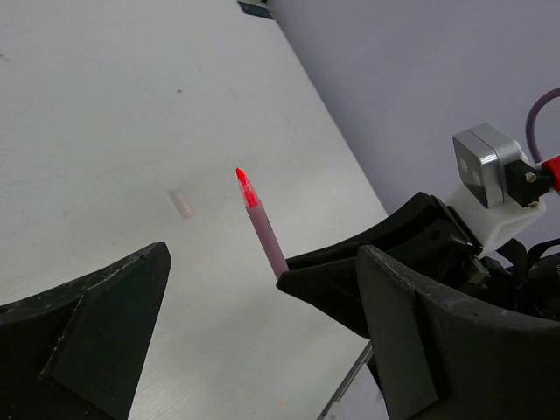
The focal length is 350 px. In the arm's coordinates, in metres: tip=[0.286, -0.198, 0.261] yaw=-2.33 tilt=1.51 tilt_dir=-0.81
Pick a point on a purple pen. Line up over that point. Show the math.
Purple pen: pixel (254, 206)
Going straight down, the gripper lands at: (90, 349)
Error right in the image: about 0.023 m
Error up in the image: about 0.057 m
Image right, in the arm's axes = (cos(yaw), sin(yaw)) = (cos(-2.33), sin(-2.33)) = (-0.688, -0.725)
Image up, in the arm's axes = (-sin(yaw), cos(yaw)) = (0.725, -0.688)
Move = error right * image right + error up * image up = 0.023 * (-0.688, -0.725) + 0.057 * (0.725, -0.688) = (0.026, -0.056) m
New position = tip + move = (0.286, -0.198) + (0.026, -0.056) = (0.312, -0.254) m
Distance to move = sqrt(0.026^2 + (-0.056)^2) = 0.062 m
Already lined up (within 0.02 m)? 0.062 >= 0.02, so no
